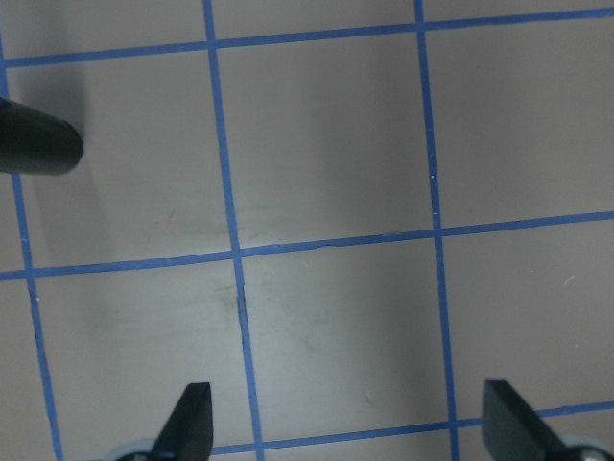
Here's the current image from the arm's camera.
Tell me the distance from the viewpoint to the spot at pixel 360,365. Report lengths in inches.
21.3 inches.
Tell me the distance from the viewpoint to the spot at pixel 88,216. Report lengths in inches.
20.3 inches.
Tell me the distance from the viewpoint to the spot at pixel 59,112. Report lengths in inches.
19.8 inches.
Tell me the distance from the viewpoint to the spot at pixel 516,433. Report lengths in inches.
4.8 inches.
Tell me the distance from the viewpoint to the spot at pixel 233,190. Report lengths in inches.
20.4 inches.
Tell me the distance from the viewpoint to the spot at pixel 76,237. Report lengths in inches.
20.3 inches.
Where along the depth axis is the spot at pixel 330,122, counting from the camera? Report lengths in inches.
20.4 inches.
Please compute the straight-line distance between the spot at pixel 76,237 and the spot at pixel 360,365. Report lengths in inches.
14.5 inches.
